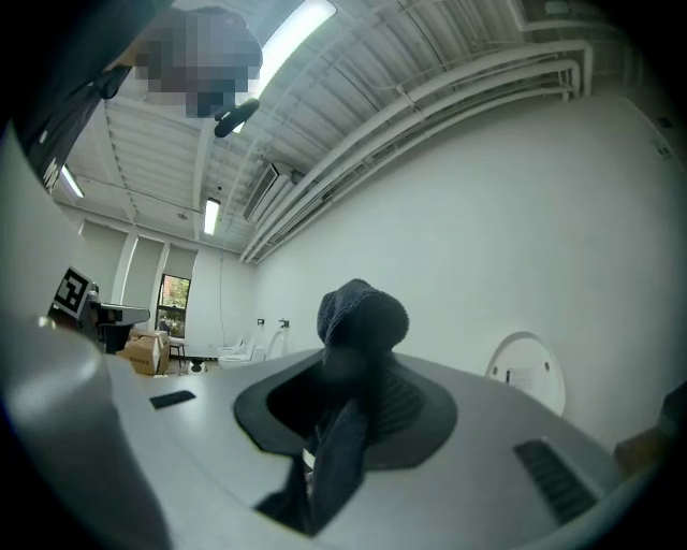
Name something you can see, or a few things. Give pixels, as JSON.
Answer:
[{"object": "cloth", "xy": [359, 318]}]

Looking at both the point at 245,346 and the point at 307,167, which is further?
the point at 245,346

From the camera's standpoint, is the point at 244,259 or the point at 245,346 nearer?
the point at 245,346

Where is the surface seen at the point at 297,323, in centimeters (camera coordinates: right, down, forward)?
(-64.5, 66.7, 199.0)

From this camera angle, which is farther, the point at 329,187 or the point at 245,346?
the point at 245,346

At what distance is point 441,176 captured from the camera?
1042mm

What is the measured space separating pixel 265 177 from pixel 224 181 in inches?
31.02

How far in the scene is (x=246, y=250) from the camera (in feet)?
10.46

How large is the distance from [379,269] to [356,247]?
35.6 cm

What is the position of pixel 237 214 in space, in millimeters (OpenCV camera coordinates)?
(-2004, -1055, 2531)

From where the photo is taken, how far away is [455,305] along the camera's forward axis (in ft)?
2.75

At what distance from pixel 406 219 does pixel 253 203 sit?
205.3 centimetres

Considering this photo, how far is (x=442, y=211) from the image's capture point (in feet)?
3.29

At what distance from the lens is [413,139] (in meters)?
1.08

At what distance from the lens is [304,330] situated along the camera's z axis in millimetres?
1855

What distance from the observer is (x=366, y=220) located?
59.37 inches

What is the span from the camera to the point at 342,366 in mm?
89

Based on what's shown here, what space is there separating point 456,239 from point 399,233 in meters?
0.43
